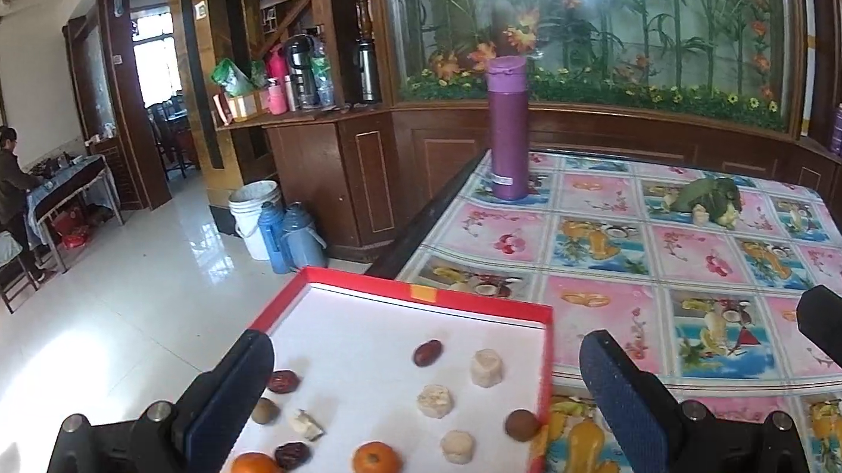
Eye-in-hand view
Query: Could you check if the purple flask seen at (505, 71) is to the left or right of the red-rimmed white tray seen at (349, 334) in this image?
Result: Right.
Query: Looking at the purple flask seen at (505, 71), would the dark brown date seen at (429, 350) have to come closer to the camera or go farther from it to end up there?
Result: Farther.
Query: Please say whether the purple flask seen at (505, 71) is too wide for gripper fingers that open to 100 mm.
Result: No.
Query: For the purple flask seen at (505, 71) to reach the dark brown date seen at (429, 350), which vertical direction in the image does it need to move?
Result: Down.
